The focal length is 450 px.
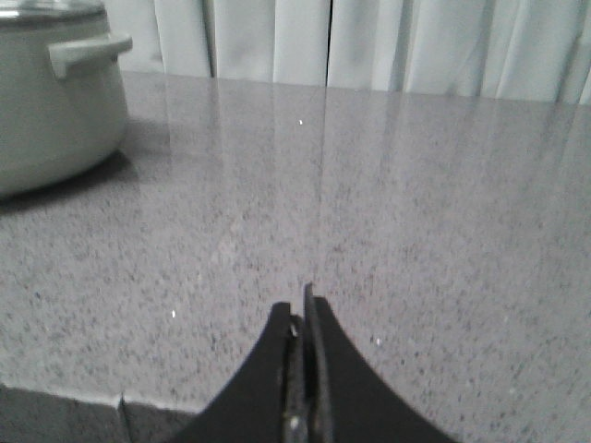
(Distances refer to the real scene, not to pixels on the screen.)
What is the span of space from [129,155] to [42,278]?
205mm

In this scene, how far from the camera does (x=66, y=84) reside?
35.2cm

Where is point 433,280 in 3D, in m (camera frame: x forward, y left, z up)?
(0.296, -0.091, -0.045)

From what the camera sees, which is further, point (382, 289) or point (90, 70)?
point (90, 70)

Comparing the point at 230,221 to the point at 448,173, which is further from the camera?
the point at 448,173

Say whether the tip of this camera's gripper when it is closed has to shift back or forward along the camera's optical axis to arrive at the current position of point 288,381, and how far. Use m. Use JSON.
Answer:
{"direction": "back", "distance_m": 0.035}

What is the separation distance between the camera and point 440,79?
0.719 meters

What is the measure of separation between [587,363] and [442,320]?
0.239 feet

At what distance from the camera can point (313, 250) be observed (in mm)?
323

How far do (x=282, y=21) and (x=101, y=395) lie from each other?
25.19 inches

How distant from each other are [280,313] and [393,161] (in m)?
0.394

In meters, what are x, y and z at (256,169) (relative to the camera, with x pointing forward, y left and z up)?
(0.446, 0.036, 0.041)

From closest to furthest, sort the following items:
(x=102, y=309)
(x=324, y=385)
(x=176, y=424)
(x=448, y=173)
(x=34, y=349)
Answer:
(x=324, y=385), (x=176, y=424), (x=34, y=349), (x=102, y=309), (x=448, y=173)

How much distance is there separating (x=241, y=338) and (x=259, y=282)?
0.049 meters

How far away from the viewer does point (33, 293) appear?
0.273 metres

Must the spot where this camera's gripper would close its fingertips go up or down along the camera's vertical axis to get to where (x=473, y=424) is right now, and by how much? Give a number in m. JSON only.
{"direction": "down", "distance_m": 0.063}

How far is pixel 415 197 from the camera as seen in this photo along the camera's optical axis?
401mm

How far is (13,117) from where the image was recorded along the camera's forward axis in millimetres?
330

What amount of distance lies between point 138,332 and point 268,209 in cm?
15.6

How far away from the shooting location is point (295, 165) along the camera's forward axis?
0.456 metres

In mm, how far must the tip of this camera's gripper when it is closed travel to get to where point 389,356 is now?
137

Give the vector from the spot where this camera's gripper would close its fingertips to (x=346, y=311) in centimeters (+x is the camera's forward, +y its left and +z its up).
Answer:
(15.0, -2.9, -2.7)

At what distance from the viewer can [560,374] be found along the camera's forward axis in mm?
230

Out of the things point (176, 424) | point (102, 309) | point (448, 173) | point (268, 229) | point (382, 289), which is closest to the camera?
point (176, 424)

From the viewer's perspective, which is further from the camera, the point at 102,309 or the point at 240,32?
the point at 240,32

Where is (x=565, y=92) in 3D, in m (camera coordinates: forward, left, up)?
(0.700, -0.416, 0.180)

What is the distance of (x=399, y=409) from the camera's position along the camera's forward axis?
0.069 metres
